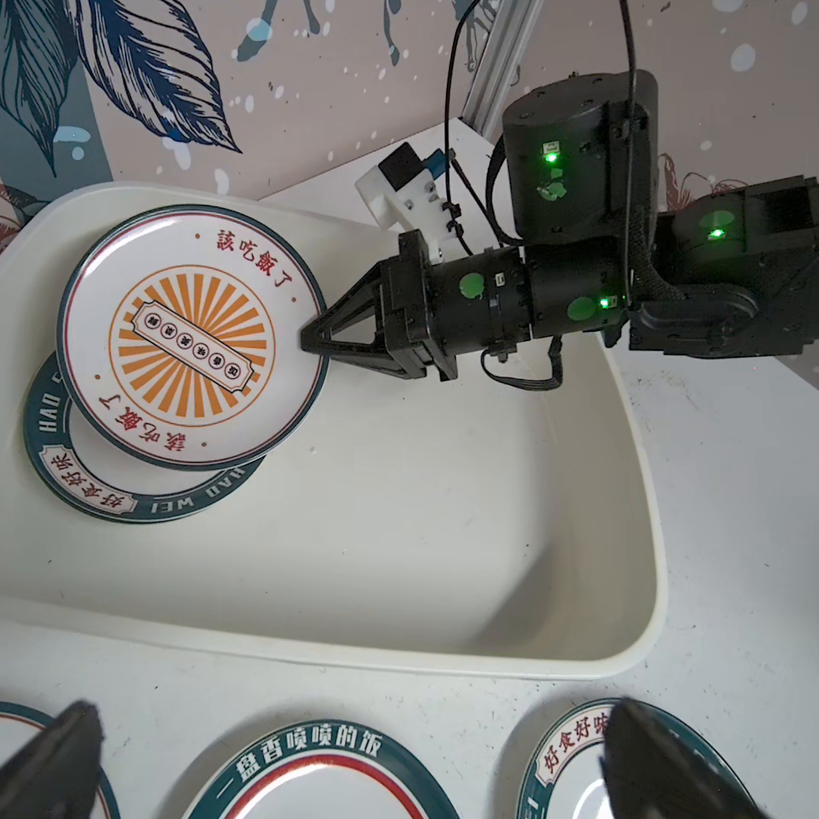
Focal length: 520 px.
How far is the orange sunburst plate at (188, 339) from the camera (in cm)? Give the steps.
Physical span ≈ 19.0 cm
Opposite edges: (186, 207), (197, 469)
Span in pixels = √((197 - 186)² + (469 - 207)²) = 262 px
Distance = focal length · physical span / span in pixels = 520 · 19.0 / 262 = 37.7 cm
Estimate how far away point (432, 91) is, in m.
0.706
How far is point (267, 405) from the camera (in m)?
0.374
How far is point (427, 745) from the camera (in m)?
0.336
